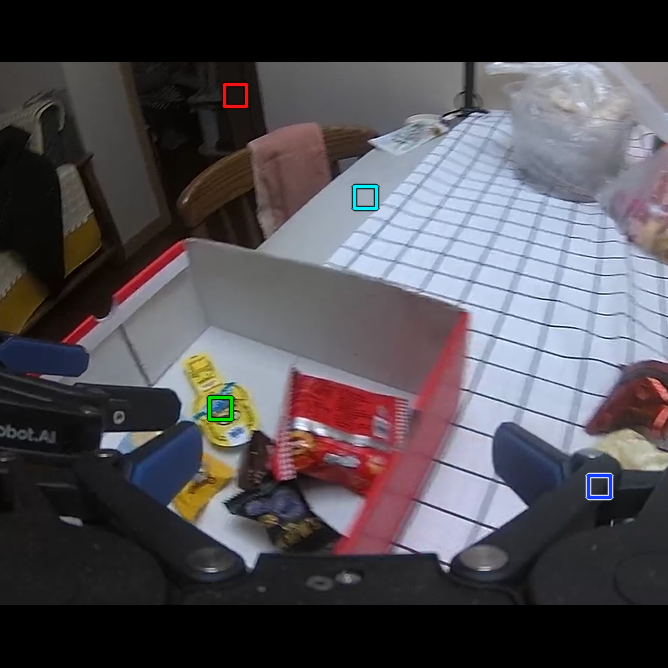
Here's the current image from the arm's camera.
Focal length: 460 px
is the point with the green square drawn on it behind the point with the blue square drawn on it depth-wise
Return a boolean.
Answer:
true
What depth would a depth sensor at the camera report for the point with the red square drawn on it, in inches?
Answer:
99.4
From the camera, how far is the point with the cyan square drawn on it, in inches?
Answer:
26.2
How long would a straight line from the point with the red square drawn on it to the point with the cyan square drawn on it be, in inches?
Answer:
92.1
